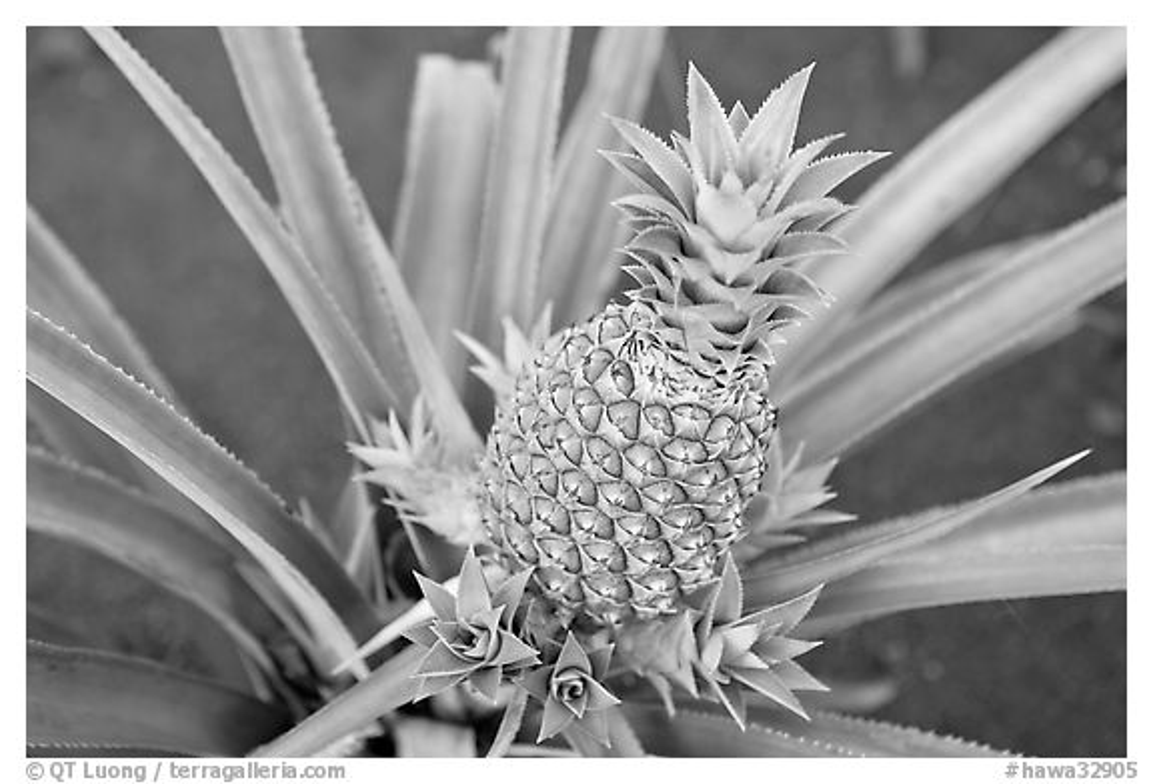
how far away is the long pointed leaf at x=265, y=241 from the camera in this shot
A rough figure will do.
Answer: 99 cm
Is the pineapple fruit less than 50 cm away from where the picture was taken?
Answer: no
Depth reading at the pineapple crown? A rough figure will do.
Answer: 85 cm
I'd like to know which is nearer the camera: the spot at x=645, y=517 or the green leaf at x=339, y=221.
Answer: the spot at x=645, y=517
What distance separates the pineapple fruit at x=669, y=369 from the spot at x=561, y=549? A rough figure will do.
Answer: 11 cm
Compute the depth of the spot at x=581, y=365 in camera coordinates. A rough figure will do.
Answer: 92 cm
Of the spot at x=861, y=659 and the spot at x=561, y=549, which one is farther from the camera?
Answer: the spot at x=861, y=659
